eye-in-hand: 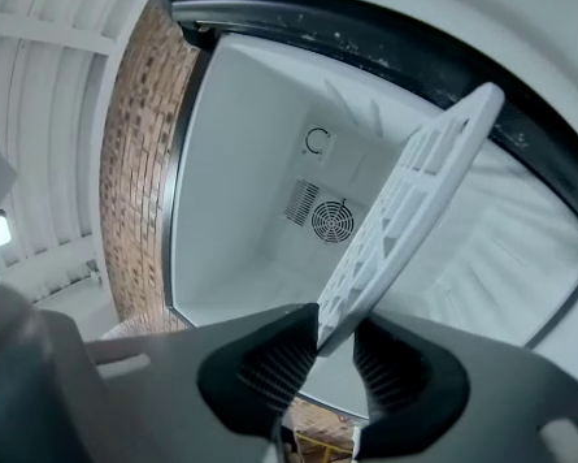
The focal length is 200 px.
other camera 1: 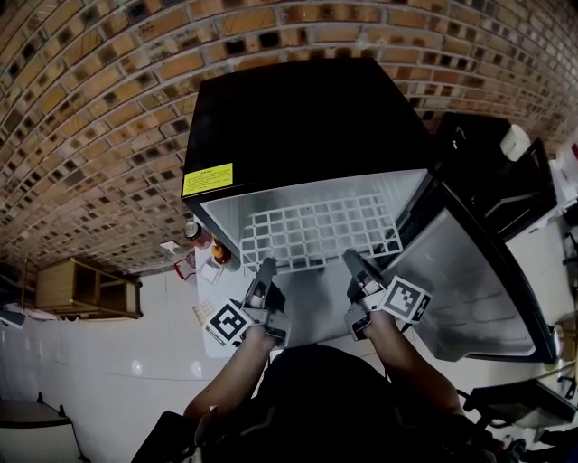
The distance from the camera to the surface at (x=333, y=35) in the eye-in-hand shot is 64 mm.
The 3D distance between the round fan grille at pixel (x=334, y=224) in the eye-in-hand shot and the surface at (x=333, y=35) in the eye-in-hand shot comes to 304 mm.
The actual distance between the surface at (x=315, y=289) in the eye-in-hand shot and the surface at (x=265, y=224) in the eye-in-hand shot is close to 175 mm.
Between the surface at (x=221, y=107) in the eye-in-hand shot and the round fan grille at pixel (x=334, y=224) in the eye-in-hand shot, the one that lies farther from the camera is the round fan grille at pixel (x=334, y=224) in the eye-in-hand shot.
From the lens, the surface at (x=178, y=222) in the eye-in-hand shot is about 229 mm away.
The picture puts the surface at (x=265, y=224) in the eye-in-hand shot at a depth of 426 mm.
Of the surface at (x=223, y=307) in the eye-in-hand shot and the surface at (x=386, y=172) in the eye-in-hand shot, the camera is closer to the surface at (x=386, y=172) in the eye-in-hand shot.
